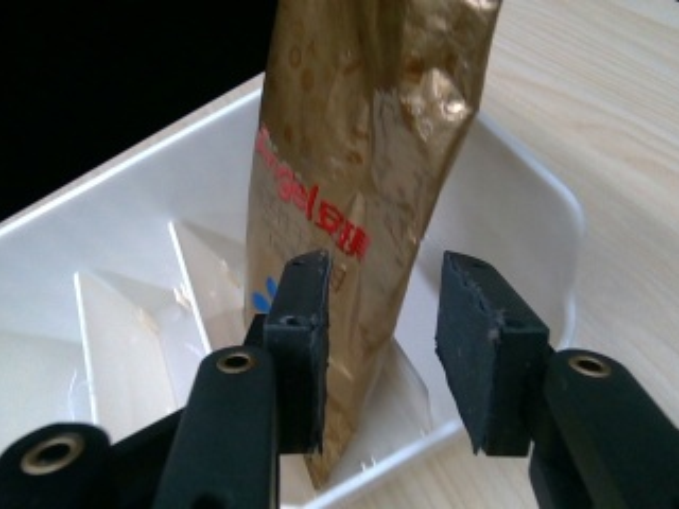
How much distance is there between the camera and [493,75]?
294 mm

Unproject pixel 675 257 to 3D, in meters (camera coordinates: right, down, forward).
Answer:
(0.147, 0.001, 0.200)

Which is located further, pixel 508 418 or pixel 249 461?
pixel 508 418

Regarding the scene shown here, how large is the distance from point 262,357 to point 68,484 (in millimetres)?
28

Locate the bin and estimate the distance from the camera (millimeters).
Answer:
(20, 264), 195 millimeters

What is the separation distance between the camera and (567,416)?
0.060 meters

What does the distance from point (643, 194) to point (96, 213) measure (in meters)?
0.251

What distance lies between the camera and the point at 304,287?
3.31 inches

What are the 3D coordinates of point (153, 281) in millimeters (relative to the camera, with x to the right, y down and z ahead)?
(-93, 13, 232)

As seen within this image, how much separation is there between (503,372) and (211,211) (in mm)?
172

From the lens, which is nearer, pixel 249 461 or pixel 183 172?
pixel 249 461

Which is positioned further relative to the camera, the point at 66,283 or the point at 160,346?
the point at 160,346

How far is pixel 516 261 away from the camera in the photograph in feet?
0.557

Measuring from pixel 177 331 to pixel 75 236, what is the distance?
0.072 metres

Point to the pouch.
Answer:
(357, 160)

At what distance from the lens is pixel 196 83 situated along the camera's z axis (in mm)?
506

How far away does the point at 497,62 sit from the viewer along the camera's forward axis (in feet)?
0.984

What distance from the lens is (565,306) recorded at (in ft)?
0.481

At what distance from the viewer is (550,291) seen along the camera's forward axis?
6.06 inches
